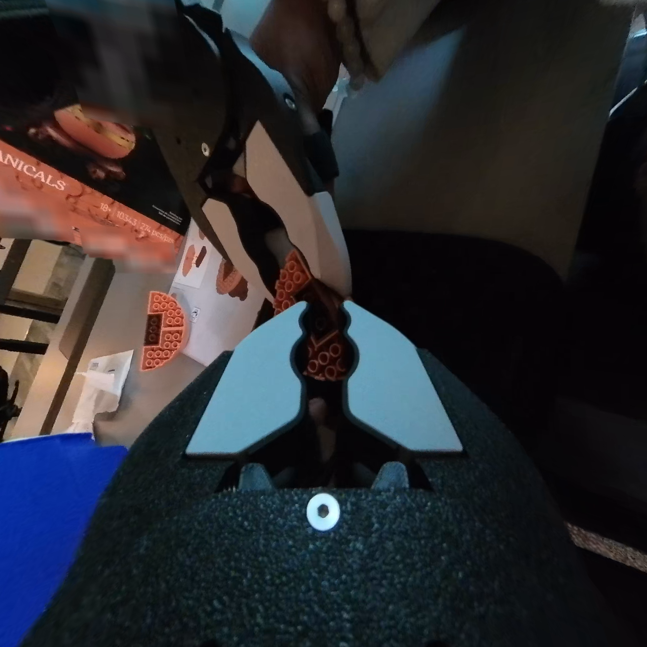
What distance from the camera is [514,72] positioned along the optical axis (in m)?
0.17

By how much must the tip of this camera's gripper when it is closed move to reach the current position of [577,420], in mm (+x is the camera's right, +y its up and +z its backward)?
(173, -75, -41)

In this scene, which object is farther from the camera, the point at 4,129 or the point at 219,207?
the point at 4,129

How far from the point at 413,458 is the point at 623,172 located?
18.4cm

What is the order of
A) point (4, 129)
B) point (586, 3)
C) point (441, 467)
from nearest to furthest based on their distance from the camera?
point (441, 467) < point (586, 3) < point (4, 129)

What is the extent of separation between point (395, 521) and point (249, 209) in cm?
16.5

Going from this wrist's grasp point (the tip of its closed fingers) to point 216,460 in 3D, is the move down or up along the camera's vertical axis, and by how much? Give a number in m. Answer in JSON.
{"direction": "down", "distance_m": 0.041}

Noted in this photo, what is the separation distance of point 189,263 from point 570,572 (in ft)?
1.18

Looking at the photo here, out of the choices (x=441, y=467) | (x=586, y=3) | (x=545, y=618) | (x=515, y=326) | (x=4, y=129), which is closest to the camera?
(x=545, y=618)

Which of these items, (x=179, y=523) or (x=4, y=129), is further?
(x=4, y=129)

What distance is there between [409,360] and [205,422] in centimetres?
6.4

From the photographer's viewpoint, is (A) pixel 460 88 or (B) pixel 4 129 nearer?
(A) pixel 460 88

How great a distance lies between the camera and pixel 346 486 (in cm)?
15.8

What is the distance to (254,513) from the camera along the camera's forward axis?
0.163 feet

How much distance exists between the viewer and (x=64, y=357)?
474 millimetres

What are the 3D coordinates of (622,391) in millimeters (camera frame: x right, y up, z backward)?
(188, -43, -171)

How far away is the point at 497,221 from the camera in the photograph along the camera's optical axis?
0.491 ft

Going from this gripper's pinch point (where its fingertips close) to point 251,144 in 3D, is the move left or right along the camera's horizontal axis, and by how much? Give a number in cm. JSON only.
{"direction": "left", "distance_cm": 3.5}

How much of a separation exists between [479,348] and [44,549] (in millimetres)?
269

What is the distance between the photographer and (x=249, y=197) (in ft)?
0.54

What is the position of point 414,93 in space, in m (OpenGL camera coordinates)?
(0.068, 0.172, -0.203)

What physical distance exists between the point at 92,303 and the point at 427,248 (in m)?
0.56

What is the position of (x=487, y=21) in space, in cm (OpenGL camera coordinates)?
(11.1, 20.5, -18.4)

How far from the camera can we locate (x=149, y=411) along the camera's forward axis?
29.0cm

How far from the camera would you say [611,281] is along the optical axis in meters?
0.14

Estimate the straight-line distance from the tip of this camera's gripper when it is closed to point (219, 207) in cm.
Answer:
8.8

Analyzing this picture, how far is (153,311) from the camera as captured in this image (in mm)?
273
